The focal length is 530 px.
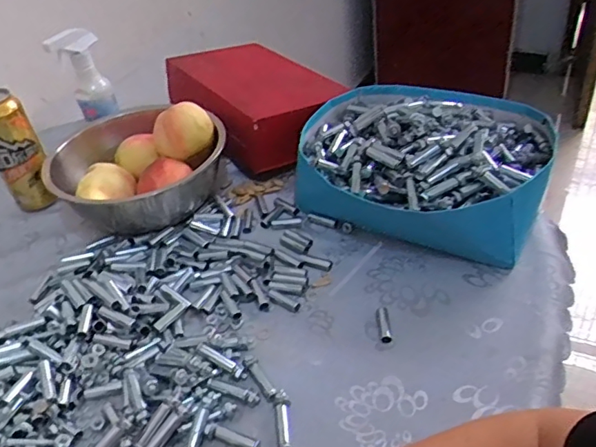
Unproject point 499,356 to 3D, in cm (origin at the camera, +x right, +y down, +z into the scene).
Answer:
(19.1, 12.6, 50.5)

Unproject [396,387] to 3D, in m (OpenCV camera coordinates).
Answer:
(0.091, 0.152, 0.495)

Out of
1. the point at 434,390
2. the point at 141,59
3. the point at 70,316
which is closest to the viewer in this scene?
the point at 434,390

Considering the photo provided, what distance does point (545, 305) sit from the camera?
21.41 inches

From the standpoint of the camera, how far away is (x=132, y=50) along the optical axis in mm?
1219

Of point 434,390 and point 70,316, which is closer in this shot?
point 434,390

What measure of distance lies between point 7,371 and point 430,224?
0.448 m

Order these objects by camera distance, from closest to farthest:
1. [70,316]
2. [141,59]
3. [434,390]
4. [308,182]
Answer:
[434,390] < [70,316] < [308,182] < [141,59]

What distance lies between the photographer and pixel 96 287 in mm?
576

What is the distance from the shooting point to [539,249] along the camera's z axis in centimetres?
60.7

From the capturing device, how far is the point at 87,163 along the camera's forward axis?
0.736 meters

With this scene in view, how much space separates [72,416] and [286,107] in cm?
49.0

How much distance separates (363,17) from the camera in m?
2.173

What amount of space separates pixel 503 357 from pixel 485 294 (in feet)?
0.270

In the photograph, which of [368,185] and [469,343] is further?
[368,185]

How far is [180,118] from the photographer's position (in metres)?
0.707

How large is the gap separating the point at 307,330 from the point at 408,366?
11.0 cm

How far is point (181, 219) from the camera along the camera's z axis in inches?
27.75

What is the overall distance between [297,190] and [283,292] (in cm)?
15.6

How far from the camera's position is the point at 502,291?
571 millimetres

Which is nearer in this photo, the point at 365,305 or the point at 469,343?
the point at 469,343

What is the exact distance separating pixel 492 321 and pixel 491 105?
32.6cm

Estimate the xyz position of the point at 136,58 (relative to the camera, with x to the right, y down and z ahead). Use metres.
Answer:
(-0.375, -0.383, 1.234)
